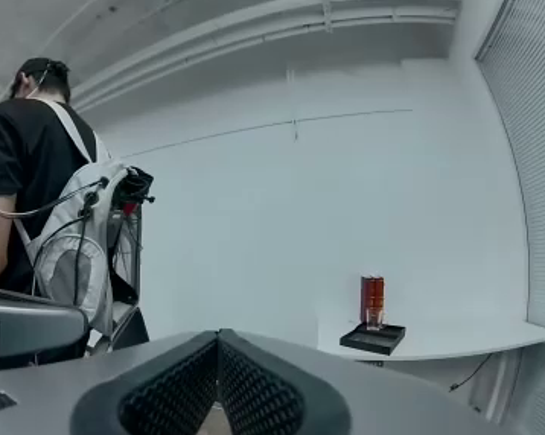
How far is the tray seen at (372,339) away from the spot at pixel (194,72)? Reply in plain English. approx 2.56 m
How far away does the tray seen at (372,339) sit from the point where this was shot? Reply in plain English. About 0.95 m.
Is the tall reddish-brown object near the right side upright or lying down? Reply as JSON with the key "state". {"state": "upright"}
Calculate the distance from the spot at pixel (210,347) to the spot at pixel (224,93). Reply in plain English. Approximately 2.15 m.
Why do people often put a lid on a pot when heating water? A lid keeps the heat in, so the water boils faster.
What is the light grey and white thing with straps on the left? A backpack
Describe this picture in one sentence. A wide-angle view from above a dark gripper shows a pale-walled room with a person wearing a pack on the left and a white surface holding a few items on the right.
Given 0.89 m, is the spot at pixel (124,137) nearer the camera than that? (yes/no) no
